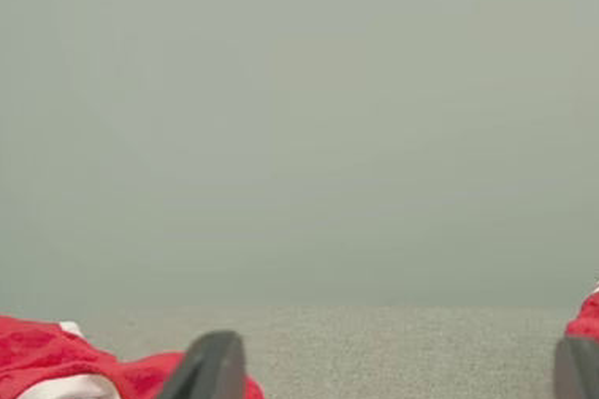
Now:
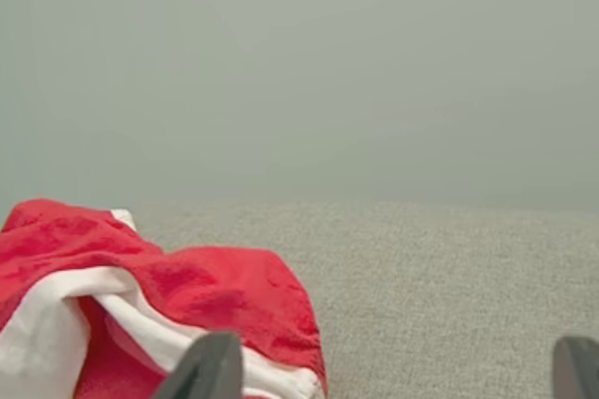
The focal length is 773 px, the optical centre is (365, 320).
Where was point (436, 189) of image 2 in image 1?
[359, 289]
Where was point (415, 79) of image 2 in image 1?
[335, 191]
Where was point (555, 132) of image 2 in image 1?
[464, 234]
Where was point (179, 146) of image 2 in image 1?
[113, 257]
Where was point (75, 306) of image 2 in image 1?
out of view
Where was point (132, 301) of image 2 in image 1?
out of view
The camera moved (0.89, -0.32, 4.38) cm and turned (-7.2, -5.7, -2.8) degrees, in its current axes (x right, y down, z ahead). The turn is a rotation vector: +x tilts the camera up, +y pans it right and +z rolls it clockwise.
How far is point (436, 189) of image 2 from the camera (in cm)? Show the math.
Match in image 1: (359, 289)
Lens distortion: small
With the camera's turn undone = (359, 289) rotated by (7.2, 5.7, 2.8) degrees = (441, 192)
Shift in x = 441 - 436 = 5 px, too small to triangulate
Depth by eye ≈ 77.6 cm
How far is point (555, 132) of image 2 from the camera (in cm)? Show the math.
Match in image 1: (464, 234)
Lens distortion: small
With the camera's turn undone = (464, 234) rotated by (7.2, 5.7, 2.8) degrees = (553, 138)
Shift in y = 138 - 132 = 6 px, too small to triangulate
Depth by eye ≈ 72.0 cm
